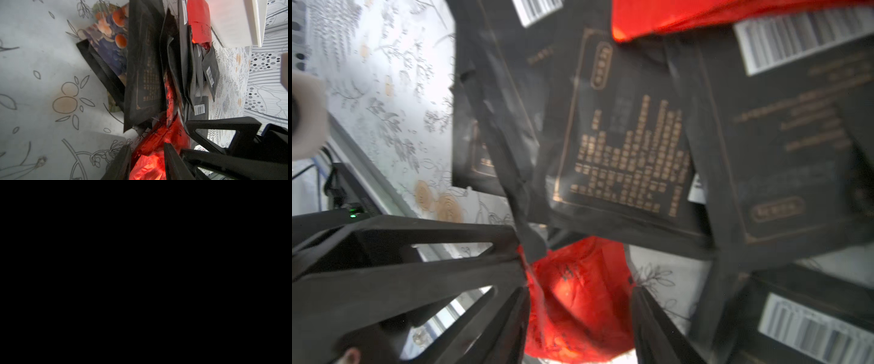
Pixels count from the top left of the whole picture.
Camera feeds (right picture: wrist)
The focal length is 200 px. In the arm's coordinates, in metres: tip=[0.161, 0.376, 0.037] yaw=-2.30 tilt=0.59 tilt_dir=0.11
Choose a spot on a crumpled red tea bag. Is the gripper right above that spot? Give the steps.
Crumpled red tea bag: pixel (575, 302)
Going straight down, the gripper lands at: (589, 289)
Error right in the image ≈ -0.007 m
Error up in the image ≈ -0.007 m
Image right, in the arm's axes = (cos(yaw), sin(yaw)) = (cos(-2.30), sin(-2.30)) = (-0.666, -0.746)
Image up, in the arm's axes = (-sin(yaw), cos(yaw)) = (0.746, -0.666)
Move = error right * image right + error up * image up = -0.007 * (-0.666, -0.746) + (-0.007) * (0.746, -0.666) = (-0.001, 0.010) m
New position = tip + move = (0.161, 0.376) + (-0.001, 0.010) = (0.160, 0.386) m
Distance to move = sqrt((-0.001)^2 + 0.010^2) = 0.010 m
Lined up (within 0.02 m)? 0.010 < 0.02, so yes
